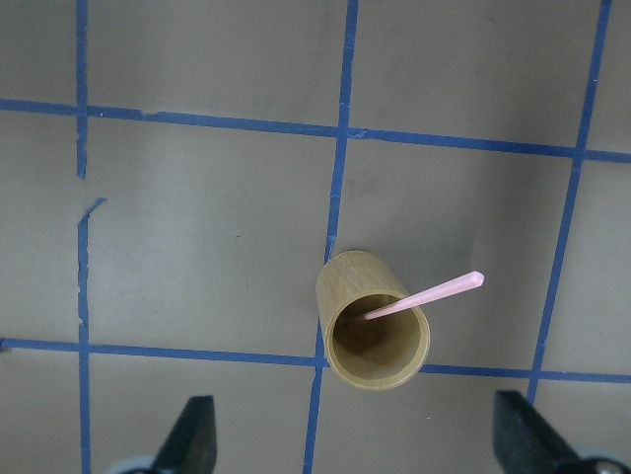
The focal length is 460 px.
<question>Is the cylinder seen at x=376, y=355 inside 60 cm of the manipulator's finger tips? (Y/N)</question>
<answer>Y.</answer>
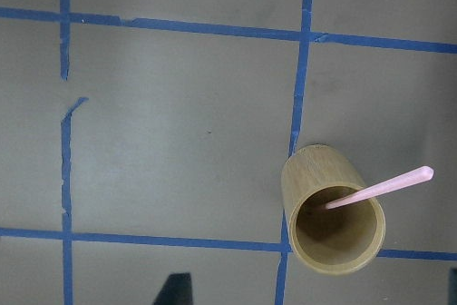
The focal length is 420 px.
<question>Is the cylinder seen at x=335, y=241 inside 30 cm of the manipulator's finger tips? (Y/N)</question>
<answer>Y.</answer>
